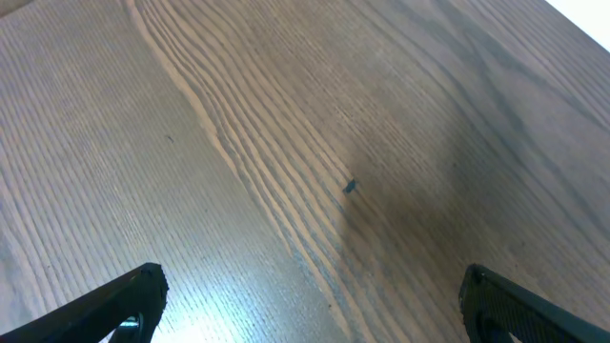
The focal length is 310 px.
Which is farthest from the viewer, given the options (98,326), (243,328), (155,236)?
(155,236)

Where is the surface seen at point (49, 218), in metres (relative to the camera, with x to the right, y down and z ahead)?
(-0.223, 0.040, 0.265)

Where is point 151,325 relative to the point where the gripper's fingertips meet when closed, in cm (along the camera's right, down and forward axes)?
(-4.5, 1.1, -0.5)

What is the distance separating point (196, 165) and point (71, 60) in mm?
181

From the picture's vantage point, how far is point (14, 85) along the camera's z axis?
0.999 ft

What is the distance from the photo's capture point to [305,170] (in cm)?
27.4

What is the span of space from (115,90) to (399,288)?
0.318 metres

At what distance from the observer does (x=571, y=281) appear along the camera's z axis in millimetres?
242

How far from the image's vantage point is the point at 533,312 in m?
0.062

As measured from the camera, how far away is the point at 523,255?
0.249 m

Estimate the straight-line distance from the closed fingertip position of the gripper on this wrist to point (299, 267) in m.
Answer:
0.161

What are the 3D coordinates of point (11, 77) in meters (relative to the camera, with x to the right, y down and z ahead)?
(-0.295, -0.095, 0.307)

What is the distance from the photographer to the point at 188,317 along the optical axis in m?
0.240

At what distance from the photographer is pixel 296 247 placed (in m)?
0.255

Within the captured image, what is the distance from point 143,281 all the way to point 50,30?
374 mm

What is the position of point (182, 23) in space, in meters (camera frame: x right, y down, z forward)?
(-0.131, -0.157, 0.324)

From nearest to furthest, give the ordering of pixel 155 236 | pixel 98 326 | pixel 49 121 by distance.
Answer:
pixel 98 326
pixel 155 236
pixel 49 121

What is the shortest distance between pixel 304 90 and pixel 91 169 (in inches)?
8.18

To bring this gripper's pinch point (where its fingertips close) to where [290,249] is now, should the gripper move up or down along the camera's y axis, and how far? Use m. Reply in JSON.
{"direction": "down", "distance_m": 0.029}

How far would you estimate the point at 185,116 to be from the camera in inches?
11.48

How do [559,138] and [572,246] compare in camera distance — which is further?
[559,138]

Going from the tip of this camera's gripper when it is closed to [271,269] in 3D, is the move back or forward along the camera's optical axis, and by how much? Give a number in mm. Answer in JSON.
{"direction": "forward", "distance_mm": 155}

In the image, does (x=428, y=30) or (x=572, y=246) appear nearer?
(x=572, y=246)

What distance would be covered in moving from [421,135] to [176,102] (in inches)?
9.16

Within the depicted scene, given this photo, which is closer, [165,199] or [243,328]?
[243,328]

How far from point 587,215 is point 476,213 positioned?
92mm

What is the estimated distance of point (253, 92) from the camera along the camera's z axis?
11.73 inches
